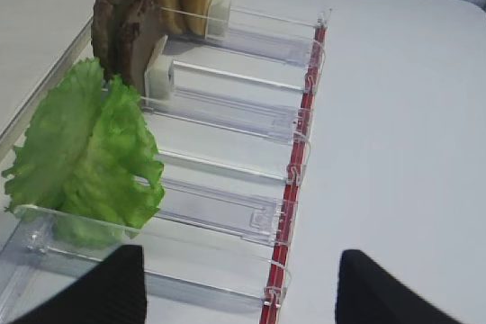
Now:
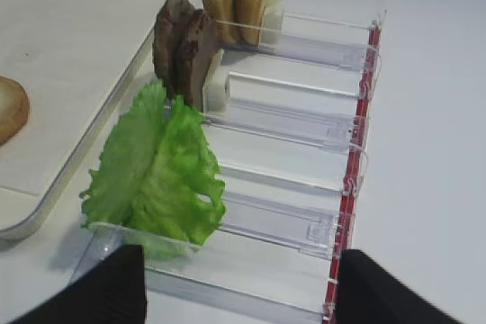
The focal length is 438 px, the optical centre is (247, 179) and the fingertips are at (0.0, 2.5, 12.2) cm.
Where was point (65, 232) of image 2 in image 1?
out of view
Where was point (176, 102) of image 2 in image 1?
[114, 81]
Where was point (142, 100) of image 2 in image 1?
[75, 76]
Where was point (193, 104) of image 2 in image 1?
[132, 85]
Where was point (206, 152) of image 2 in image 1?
[144, 132]
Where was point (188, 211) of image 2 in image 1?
[124, 195]
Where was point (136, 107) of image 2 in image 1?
[68, 82]
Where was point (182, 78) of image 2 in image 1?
[122, 61]
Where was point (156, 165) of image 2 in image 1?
[90, 147]
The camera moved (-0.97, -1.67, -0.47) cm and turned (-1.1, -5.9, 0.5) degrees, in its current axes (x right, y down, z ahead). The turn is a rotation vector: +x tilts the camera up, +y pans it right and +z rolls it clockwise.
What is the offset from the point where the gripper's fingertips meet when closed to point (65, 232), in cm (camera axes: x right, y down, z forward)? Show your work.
In image 1: out of view, so can't triangulate
Depth ≈ 34.5 cm
Right of the camera = (x − centre x) × depth ÷ focal length = (65 − 247) × 34.5 ÷ 438 = -14.3 cm
Down from the camera = (y − centre y) × depth ÷ focal length = (232 − 179) × 34.5 ÷ 438 = 4.2 cm
From the fingertips = (right, down, depth) − fingertips = (-14.3, 4.2, 34.5) − (0.0, 2.5, 12.2) = (-14.3, 1.7, 22.3) cm
Would the fingertips close on that exact spot? no
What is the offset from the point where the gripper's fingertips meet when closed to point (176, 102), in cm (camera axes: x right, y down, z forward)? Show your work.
In image 1: (114, 81)
Lens distortion: small
With the camera's turn undone = (114, 81) rotated by (1.1, 5.9, -0.5) degrees = (161, 76)
Shift in y = 76 − 102 = -26 px
Pixels from centre = 76 − 179 = -103 px
Depth = (focal length × move down − pixels from centre × move ahead) ÷ shift = (438 × (-1.67) − (-103) × (-0.47)) ÷ (-26) = (-731.46 − 48.41) ÷ (-26) = -779.87 ÷ (-26) = 30.0 cm
Right of the camera = (x − centre x) × depth ÷ focal length = (176 − 247) × 30.0 ÷ 438 = -4.9 cm
Down from the camera = (y − centre y) × depth ÷ focal length = (102 − 179) × 30.0 ÷ 438 = -5.3 cm
From the fingertips = (right, down, depth) − fingertips = (-4.9, -5.3, 30.0) − (0.0, 2.5, 12.2) = (-4.9, -7.8, 17.8) cm
Would the fingertips close on that exact spot? no
